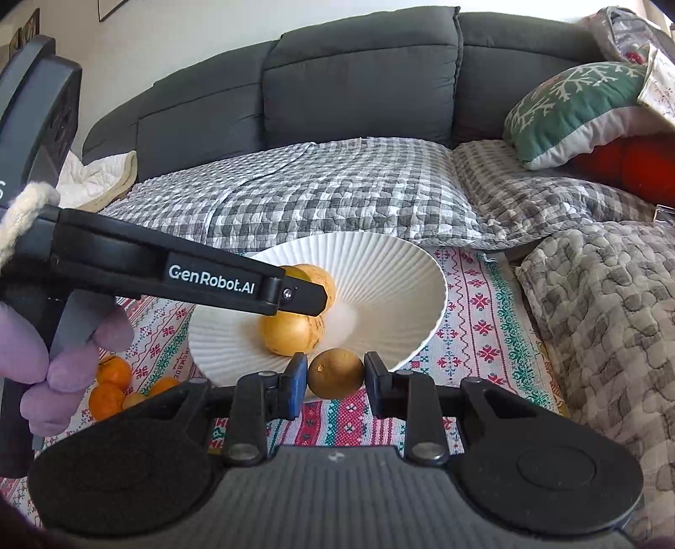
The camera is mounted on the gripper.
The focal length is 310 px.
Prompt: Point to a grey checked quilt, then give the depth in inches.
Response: <338, 186>, 16.4 in

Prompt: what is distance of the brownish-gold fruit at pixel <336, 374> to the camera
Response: about 5.3 in

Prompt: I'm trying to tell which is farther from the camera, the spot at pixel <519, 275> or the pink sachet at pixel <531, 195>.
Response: not in the image

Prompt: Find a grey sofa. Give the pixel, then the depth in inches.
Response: <359, 76>, 27.3 in

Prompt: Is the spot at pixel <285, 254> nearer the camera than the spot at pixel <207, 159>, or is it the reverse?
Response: the spot at pixel <285, 254>

